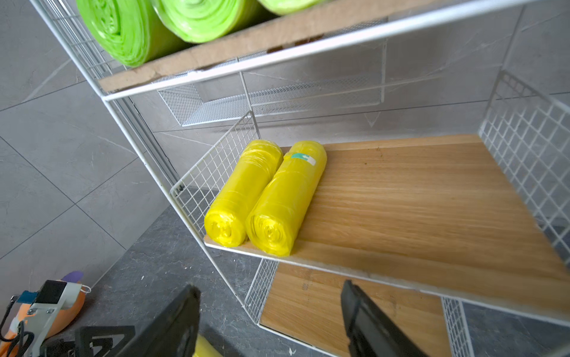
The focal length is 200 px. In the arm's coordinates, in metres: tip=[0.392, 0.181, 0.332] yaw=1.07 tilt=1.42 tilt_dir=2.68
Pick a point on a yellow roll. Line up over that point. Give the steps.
Yellow roll: at (276, 217)
Going straight down, the gripper lands at: (300, 347)
Offset right in the picture ≈ -0.006 m
Offset up in the picture ≈ 0.071 m
Picture right, in the arm's axes = (cos(yaw), sin(yaw)) = (cos(1.07), sin(1.07)) = (0.480, 0.877)
Picture up, in the arm's axes = (-sin(yaw), cos(yaw)) = (-0.877, 0.480)
Move = offset right × picture right + offset up × picture up = -0.006 × (0.480, 0.877) + 0.071 × (-0.877, 0.480) = (-0.065, 0.029) m
Target = tip + move = (0.392, 0.181) + (-0.065, 0.029) = (0.327, 0.210) m
Distance to move = √((-0.065)² + 0.029²) = 0.071 m
Lined up to begin with (within 0.02 m)? 0.071 ≥ 0.02, so no
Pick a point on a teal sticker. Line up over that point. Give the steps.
Teal sticker: at (303, 156)
Going straight down, the gripper lands at: (300, 347)
Offset right in the picture ≈ 0.026 m
Offset up in the picture ≈ 0.150 m
Picture right, in the arm's axes = (cos(yaw), sin(yaw)) = (cos(1.07), sin(1.07)) = (0.480, 0.877)
Picture up, in the arm's axes = (-sin(yaw), cos(yaw)) = (-0.877, 0.480)
Move = offset right × picture right + offset up × picture up = 0.026 × (0.480, 0.877) + 0.150 × (-0.877, 0.480) = (-0.119, 0.095) m
Target = tip + move = (0.392, 0.181) + (-0.119, 0.095) = (0.273, 0.276) m
Distance to move = √((-0.119)² + 0.095²) = 0.152 m
Lined up to begin with (within 0.02 m)? 0.152 ≥ 0.02, so no
